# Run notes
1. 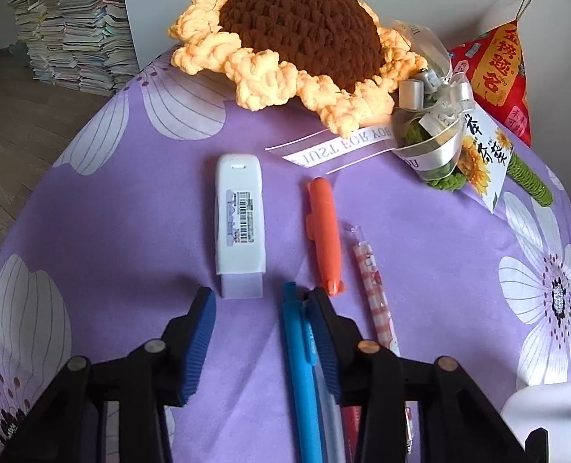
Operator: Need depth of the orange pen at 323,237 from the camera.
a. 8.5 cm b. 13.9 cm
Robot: b
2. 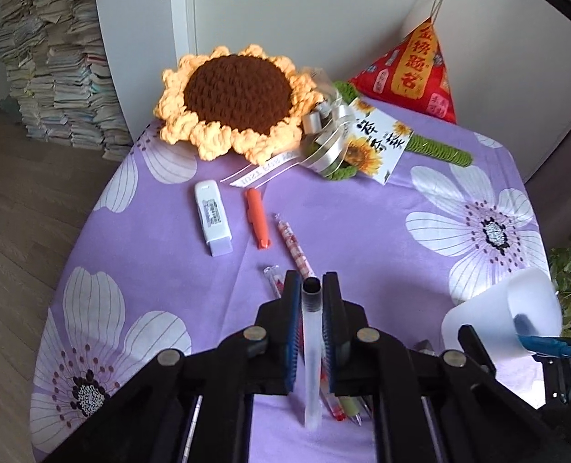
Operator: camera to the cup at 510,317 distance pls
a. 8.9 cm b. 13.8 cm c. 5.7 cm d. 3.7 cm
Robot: b
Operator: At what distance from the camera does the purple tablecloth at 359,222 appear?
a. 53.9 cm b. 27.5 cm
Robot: b
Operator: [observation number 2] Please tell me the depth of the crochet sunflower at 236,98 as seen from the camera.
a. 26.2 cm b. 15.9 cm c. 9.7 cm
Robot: a
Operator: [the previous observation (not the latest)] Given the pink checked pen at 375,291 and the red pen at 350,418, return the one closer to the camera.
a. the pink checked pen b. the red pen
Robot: b
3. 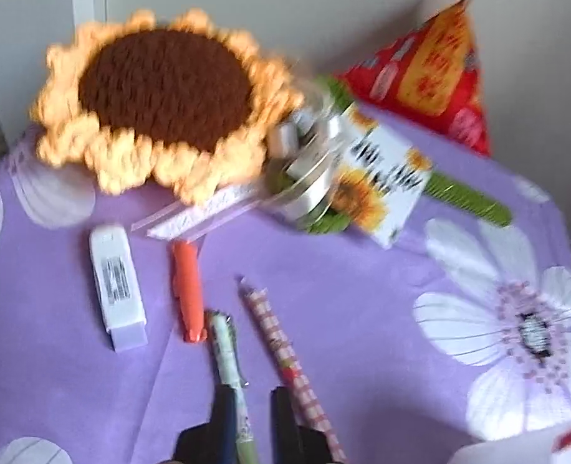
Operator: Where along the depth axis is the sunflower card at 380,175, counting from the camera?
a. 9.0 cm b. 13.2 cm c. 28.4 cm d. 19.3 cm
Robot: c
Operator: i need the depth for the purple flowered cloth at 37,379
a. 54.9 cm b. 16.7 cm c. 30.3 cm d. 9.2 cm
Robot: b
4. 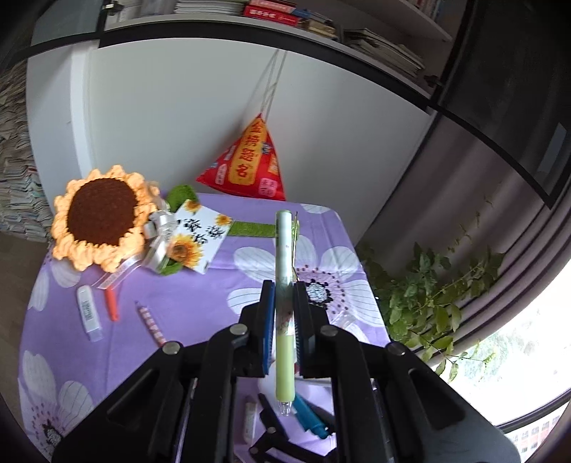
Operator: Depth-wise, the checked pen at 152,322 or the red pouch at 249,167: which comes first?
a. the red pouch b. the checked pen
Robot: b
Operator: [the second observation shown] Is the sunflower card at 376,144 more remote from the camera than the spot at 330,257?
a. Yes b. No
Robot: a
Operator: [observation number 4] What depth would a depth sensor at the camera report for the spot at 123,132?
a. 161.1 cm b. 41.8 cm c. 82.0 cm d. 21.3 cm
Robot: b
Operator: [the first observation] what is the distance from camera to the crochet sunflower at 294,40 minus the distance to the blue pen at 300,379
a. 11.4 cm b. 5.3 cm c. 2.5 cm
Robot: c
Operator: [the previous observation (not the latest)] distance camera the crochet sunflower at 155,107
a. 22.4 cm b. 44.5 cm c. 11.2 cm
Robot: a
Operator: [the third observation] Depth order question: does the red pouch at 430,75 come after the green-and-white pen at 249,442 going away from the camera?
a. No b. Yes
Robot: b
